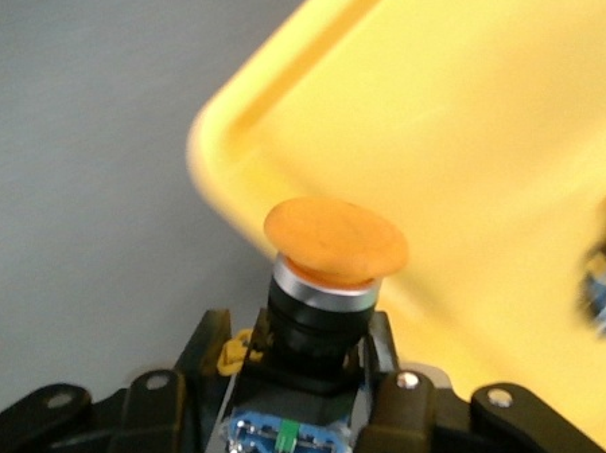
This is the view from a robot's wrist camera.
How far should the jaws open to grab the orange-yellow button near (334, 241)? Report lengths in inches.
Approximately 1.5 inches
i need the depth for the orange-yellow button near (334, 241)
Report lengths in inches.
Approximately 5.2 inches
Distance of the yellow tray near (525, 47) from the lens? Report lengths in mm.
Approximately 262 millimeters
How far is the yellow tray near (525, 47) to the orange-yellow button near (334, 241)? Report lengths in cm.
Approximately 18.2 centimeters
